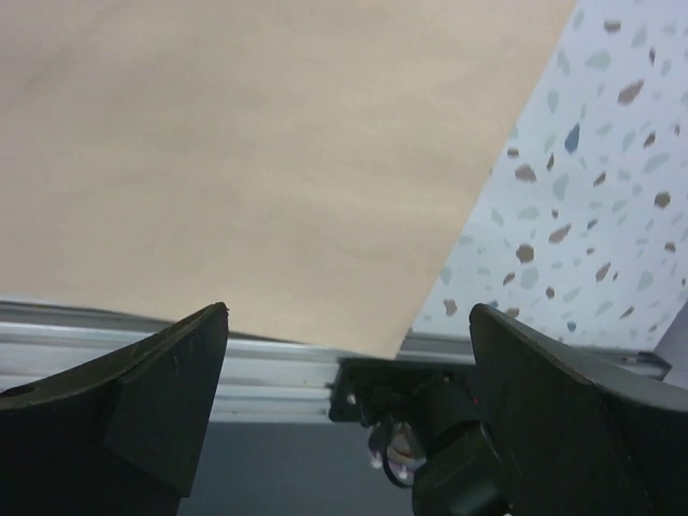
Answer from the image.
1. distance camera pixel (146, 446)
I need it in millimeters. Answer in a sentence.
The camera is 90 millimeters from pixel (146, 446).
2. Identify the one closer to the camera: pixel (489, 402) or pixel (390, 170). Answer in a sentence.
Pixel (489, 402) is closer.
3. Note to self: check how much farther pixel (657, 68) is from the camera than pixel (79, 429). I need it in millimeters. Tell me briefly.
245 millimeters more distance.
4. How far from the camera would you say pixel (373, 112) is? I need it in millimeters. Tell me briefly.
Roughly 279 millimeters.
5. please estimate depth for pixel (168, 278)
I need it in millimeters. Tell me briefly.
Roughly 302 millimeters.
